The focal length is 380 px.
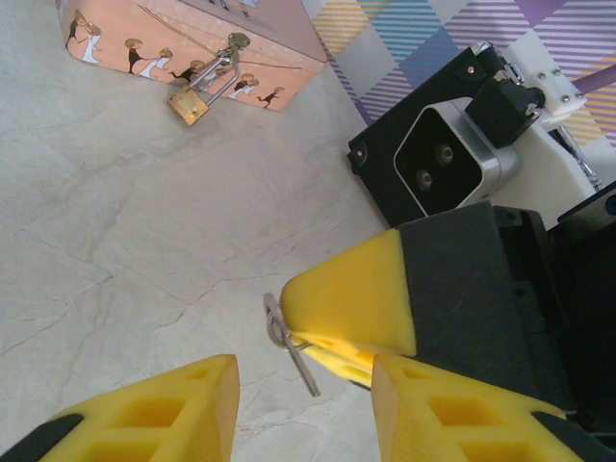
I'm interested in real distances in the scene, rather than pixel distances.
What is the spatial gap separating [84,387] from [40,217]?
0.109m

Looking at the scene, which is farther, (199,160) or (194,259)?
(199,160)

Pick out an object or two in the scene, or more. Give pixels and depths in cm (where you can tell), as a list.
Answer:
- padlock (190, 101): 34.4 cm
- key (301, 366)
- pink tin (144, 29): 30.0 cm

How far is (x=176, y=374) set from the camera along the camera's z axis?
0.078m

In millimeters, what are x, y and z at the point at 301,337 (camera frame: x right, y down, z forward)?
(0, 29, 104)

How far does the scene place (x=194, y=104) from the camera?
13.60 inches

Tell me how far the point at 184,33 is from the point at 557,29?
491 millimetres

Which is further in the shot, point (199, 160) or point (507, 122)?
point (199, 160)

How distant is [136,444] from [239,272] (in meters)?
0.266

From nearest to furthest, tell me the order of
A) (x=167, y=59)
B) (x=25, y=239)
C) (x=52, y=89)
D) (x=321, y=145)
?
(x=25, y=239)
(x=52, y=89)
(x=167, y=59)
(x=321, y=145)

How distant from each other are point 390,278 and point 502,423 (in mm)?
43

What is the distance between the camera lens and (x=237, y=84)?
39.6 centimetres

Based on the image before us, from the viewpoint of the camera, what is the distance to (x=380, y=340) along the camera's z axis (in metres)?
0.092

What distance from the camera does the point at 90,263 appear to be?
0.245 meters

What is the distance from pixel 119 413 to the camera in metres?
0.065

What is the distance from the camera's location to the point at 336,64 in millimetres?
697

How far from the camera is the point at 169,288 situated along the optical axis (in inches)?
10.79

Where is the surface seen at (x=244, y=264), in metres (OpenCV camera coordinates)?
(-0.050, 0.028, 0.329)
